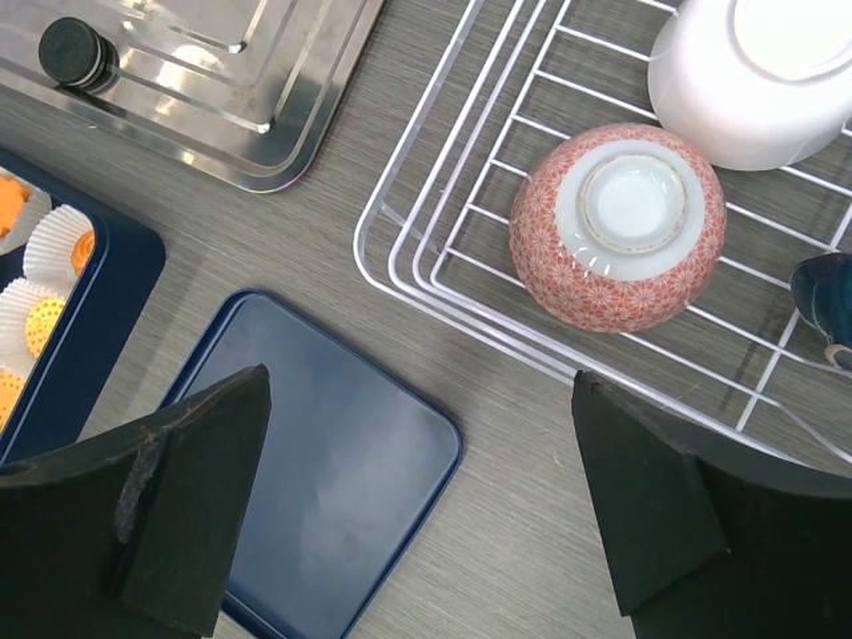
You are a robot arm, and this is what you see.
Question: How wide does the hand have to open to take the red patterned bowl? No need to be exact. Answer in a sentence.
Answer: The red patterned bowl is approximately 0.11 metres in width.

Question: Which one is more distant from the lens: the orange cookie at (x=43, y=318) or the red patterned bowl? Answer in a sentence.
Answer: Comparing the red patterned bowl and the orange cookie at (x=43, y=318), the more distant object is the orange cookie.

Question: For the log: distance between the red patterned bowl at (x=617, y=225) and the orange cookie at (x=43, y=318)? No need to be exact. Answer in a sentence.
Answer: The real-world distance between the red patterned bowl at (x=617, y=225) and the orange cookie at (x=43, y=318) is approximately 0.37 metres.

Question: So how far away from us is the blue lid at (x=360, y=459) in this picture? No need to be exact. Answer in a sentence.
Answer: Measured from the camera, the blue lid at (x=360, y=459) is 0.33 metres away.

